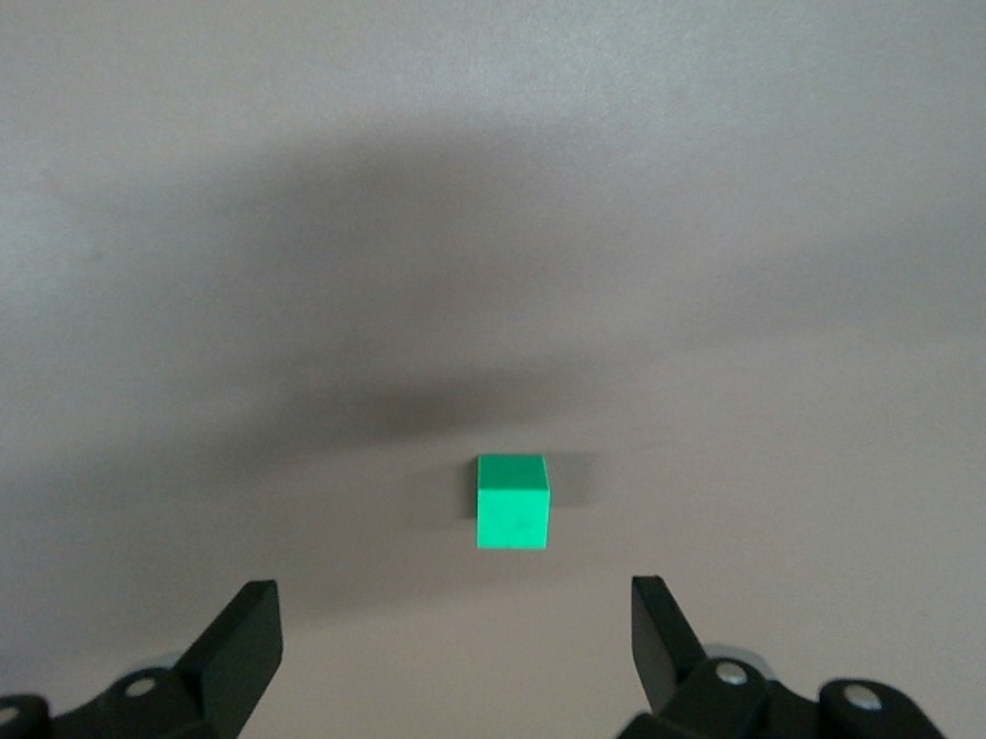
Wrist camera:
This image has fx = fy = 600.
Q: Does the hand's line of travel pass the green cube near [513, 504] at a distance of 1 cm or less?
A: no
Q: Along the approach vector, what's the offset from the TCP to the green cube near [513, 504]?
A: Looks like 12.8 cm.
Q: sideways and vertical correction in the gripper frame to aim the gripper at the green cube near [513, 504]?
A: It's 2.0 cm to the right and 2.0 cm down in the gripper's frame.
